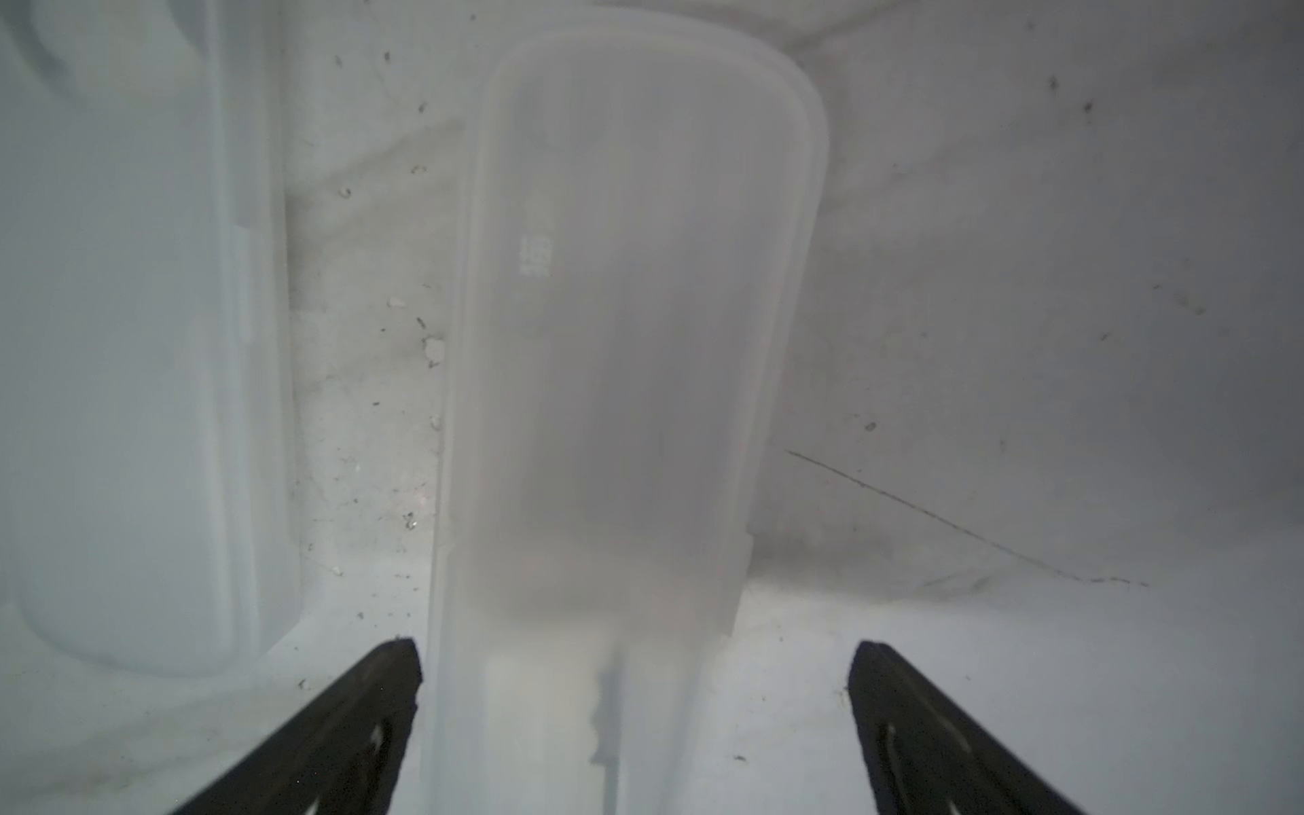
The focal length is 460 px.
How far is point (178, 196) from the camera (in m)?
0.11
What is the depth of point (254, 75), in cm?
10.7
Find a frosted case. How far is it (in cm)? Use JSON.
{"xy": [649, 137], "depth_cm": 10.6}
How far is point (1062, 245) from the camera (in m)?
0.10
